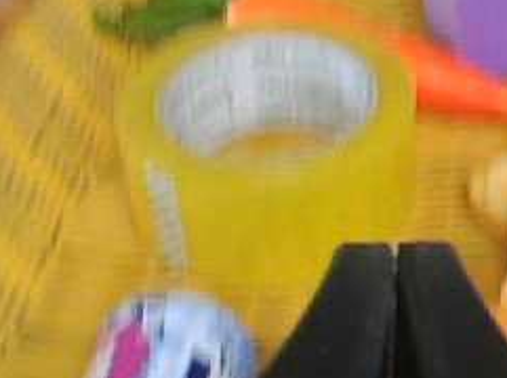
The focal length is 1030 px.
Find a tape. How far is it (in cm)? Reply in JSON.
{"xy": [266, 137], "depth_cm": 43.4}
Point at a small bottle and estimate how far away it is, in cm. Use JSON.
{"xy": [173, 362], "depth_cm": 28.2}
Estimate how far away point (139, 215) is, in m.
0.375
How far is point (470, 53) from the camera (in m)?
0.453
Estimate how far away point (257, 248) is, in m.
0.353
